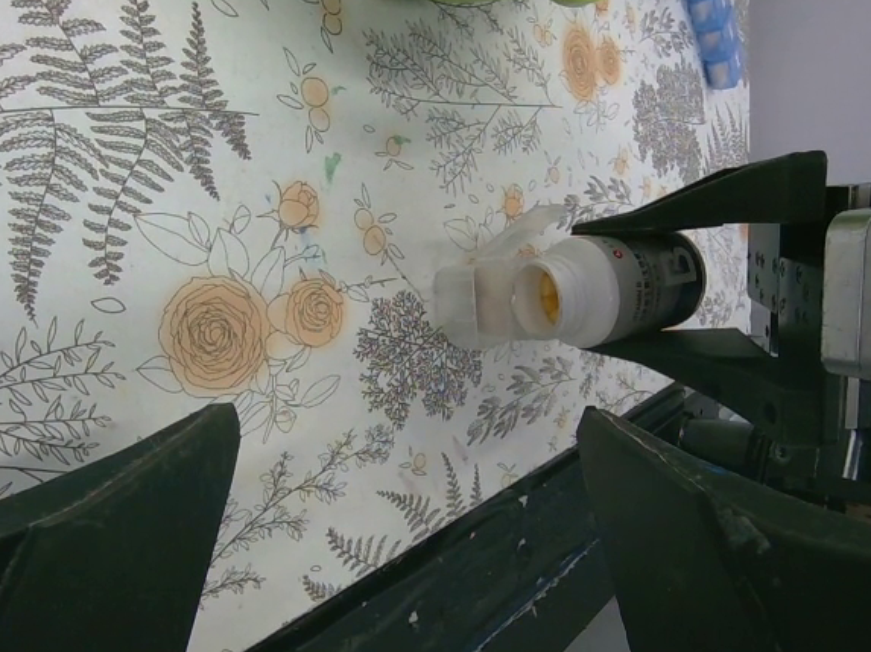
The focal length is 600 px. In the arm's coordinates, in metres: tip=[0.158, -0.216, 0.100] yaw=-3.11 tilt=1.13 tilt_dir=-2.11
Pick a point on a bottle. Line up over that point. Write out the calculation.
Bottle: pixel (596, 291)
Where the gripper would land: (229, 400)
Offset right in the image ≈ 0.127 m
Offset up in the image ≈ 0.043 m
Image right, in the arm's axes = (cos(yaw), sin(yaw)) = (cos(-3.11), sin(-3.11)) = (-1.000, -0.032)
Image up, in the arm's axes = (-sin(yaw), cos(yaw)) = (0.032, -1.000)
Move = offset right × image right + offset up × image up = 0.127 × (-1.000, -0.032) + 0.043 × (0.032, -1.000) = (-0.126, -0.047) m
Goal = tip + move = (0.158, -0.216) + (-0.126, -0.047) = (0.032, -0.263) m
Distance to move = √((-0.126)² + (-0.047)²) = 0.134 m
Lined up before moving (within 0.02 m)? 0.134 ≥ 0.02, so no
